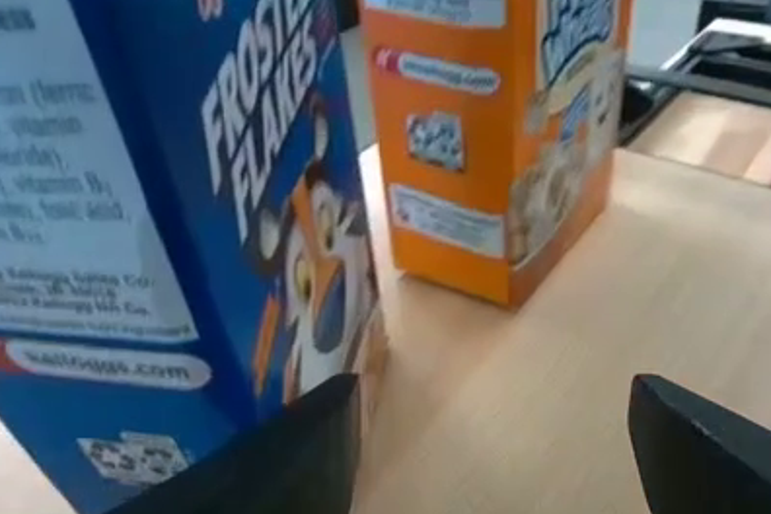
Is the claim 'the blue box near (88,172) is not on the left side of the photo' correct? no
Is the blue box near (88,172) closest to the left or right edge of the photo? left
